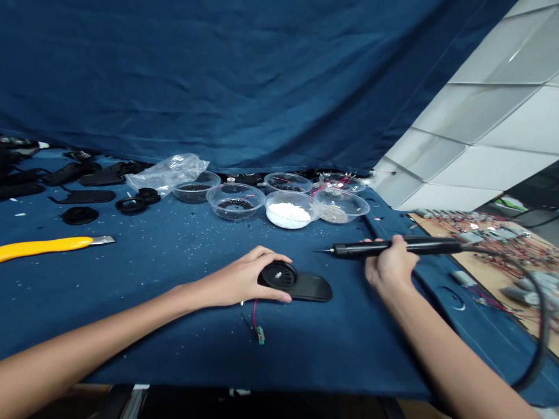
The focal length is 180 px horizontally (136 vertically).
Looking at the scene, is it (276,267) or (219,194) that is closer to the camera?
(276,267)

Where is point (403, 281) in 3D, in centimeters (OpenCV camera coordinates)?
(17.3, 13.6, 29.2)

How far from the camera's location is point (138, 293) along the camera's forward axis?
0.250 metres

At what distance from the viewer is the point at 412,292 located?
0.286 metres

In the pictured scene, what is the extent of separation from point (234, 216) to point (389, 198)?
0.525 meters

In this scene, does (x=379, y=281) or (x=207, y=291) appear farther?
(x=379, y=281)

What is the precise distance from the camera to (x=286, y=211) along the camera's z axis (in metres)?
0.480

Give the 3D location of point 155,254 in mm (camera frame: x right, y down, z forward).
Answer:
(-229, 111, 309)

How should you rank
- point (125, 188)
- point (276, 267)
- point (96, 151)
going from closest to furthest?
point (276, 267) < point (125, 188) < point (96, 151)

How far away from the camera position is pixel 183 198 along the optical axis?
0.445 meters

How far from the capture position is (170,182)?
0.472 m

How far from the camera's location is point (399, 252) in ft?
1.084

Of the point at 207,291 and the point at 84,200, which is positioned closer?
the point at 207,291

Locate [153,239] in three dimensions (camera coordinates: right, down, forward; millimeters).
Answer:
(-253, 80, 334)

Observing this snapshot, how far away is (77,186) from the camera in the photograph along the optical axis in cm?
39.6

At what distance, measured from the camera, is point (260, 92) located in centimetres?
42.2

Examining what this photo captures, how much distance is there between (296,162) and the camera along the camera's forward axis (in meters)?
0.594

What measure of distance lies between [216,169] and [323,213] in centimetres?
35.2

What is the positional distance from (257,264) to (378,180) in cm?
64.1

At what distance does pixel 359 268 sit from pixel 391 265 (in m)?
0.100

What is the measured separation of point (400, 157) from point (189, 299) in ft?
2.407

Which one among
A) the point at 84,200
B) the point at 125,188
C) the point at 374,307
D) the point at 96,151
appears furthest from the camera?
the point at 96,151

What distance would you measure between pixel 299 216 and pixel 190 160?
37.6 centimetres
